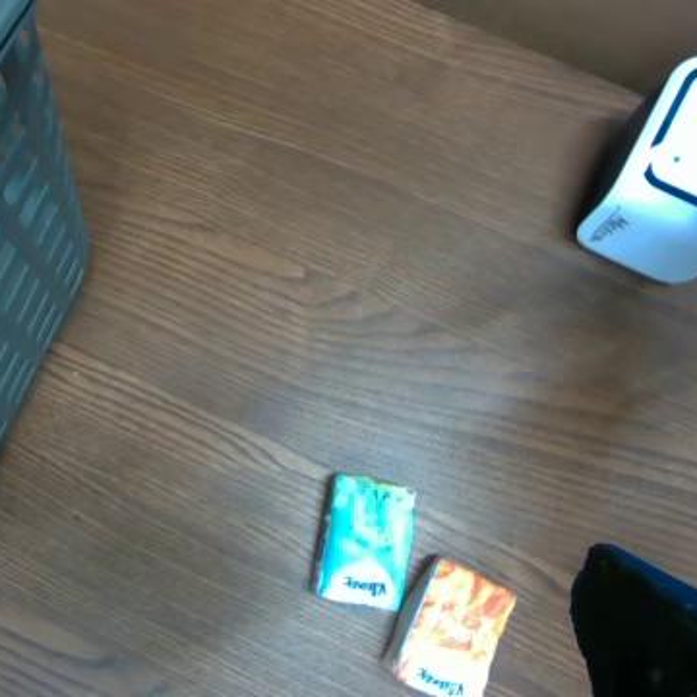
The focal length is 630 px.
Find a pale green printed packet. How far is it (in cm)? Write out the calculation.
Position in the image: (370, 521)
Opposite edges: (356, 602), (376, 480)
Size in pixels = sqrt((376 - 356)^2 + (602 - 480)^2) = 124 px
Physical size: about 7.4 cm
Depth = focal length * physical size / size in pixels = 630 * 7.4 / 124 = 37.6 cm
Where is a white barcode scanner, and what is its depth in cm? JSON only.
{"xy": [684, 177], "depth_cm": 41.0}
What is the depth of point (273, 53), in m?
0.497
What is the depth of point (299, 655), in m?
0.393
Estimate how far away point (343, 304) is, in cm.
44.9
